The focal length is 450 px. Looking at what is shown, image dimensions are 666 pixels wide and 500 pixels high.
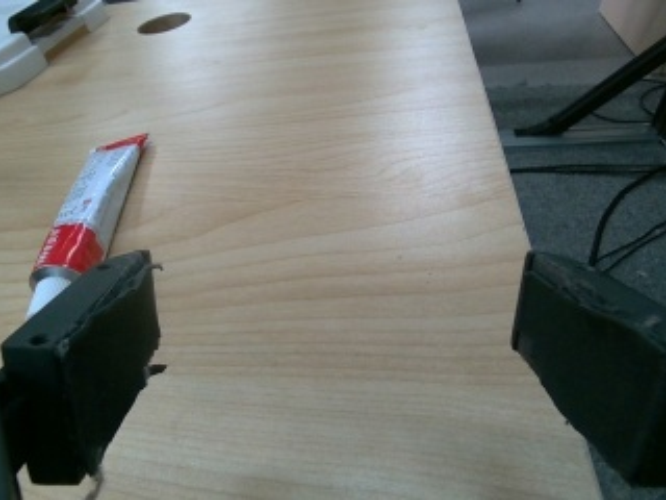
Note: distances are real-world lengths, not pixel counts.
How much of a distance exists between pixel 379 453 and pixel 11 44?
40.6 centimetres

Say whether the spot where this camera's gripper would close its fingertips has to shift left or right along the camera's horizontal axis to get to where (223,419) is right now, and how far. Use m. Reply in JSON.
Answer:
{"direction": "left", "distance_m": 0.032}

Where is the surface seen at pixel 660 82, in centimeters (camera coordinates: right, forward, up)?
(93.5, 136.5, 48.1)

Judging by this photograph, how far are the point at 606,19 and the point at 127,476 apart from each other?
2023 millimetres

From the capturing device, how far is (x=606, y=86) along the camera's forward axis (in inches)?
45.52

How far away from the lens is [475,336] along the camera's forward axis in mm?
143

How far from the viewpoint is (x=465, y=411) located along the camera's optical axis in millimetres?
127

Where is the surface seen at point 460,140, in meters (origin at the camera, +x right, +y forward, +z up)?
(0.060, 0.217, 0.051)

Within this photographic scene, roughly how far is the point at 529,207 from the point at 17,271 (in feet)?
3.491

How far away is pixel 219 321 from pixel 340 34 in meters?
0.256

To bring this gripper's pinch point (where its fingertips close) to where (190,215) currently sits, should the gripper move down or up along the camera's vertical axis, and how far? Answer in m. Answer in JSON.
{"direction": "up", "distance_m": 0.024}

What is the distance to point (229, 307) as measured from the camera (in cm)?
16.0

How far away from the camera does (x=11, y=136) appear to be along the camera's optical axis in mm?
279

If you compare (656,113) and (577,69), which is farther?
(577,69)

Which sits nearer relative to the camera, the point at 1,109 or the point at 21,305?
the point at 21,305

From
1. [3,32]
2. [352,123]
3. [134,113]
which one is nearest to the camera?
[352,123]

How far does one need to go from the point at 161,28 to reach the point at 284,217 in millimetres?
310

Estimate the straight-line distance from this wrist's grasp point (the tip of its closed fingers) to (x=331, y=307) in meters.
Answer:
0.044

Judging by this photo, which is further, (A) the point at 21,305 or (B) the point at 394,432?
(A) the point at 21,305

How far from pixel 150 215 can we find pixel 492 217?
14.7 cm

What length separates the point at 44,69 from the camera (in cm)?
35.8

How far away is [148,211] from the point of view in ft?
0.674

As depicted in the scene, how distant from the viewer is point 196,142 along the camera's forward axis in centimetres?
24.4

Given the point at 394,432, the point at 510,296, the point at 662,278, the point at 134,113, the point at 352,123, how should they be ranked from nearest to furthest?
the point at 394,432 → the point at 510,296 → the point at 352,123 → the point at 134,113 → the point at 662,278

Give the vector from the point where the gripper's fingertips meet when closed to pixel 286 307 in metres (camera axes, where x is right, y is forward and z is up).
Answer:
(-0.017, 0.045, -0.011)

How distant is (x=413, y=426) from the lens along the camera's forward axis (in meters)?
0.125

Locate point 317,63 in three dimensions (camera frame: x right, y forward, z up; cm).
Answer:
(-1.1, 29.9, 12.3)
